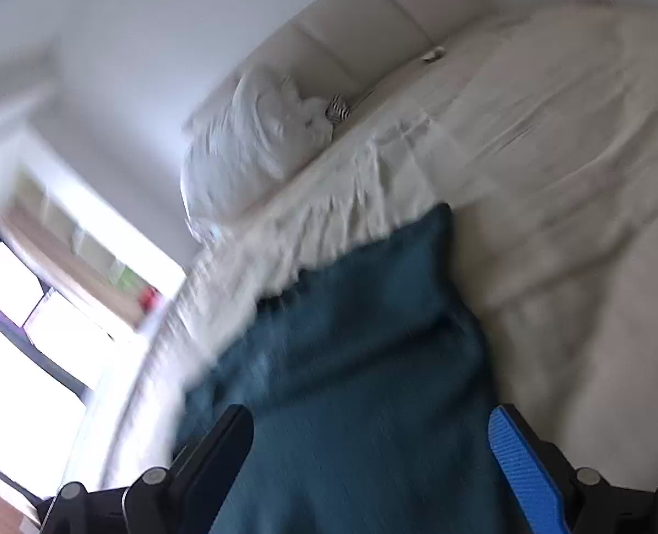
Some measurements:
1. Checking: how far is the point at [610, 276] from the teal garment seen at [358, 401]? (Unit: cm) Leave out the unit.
20.6
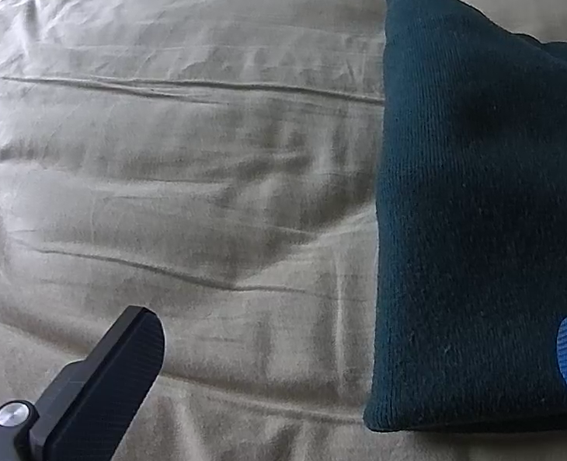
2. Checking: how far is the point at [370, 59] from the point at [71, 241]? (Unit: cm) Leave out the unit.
21.4
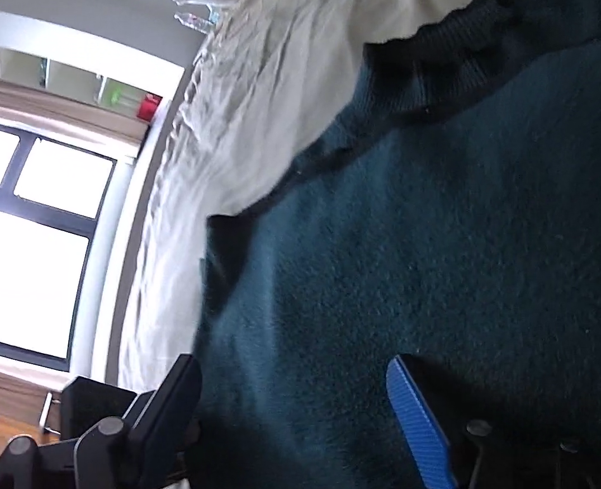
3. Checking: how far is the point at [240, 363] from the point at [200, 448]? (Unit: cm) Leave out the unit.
9.3
